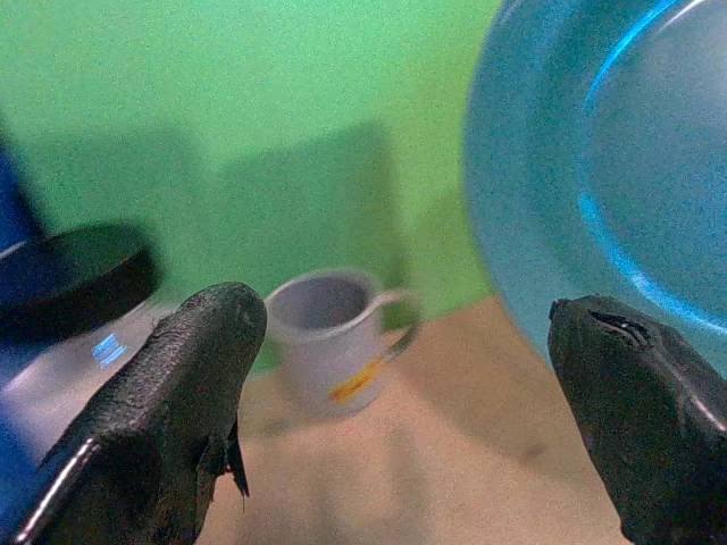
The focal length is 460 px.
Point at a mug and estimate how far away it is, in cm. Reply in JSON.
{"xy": [322, 357], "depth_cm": 32.3}
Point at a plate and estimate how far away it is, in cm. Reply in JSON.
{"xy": [596, 125], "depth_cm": 18.4}
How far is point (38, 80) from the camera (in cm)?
27.3
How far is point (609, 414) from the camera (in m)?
0.079
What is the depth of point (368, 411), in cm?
35.5
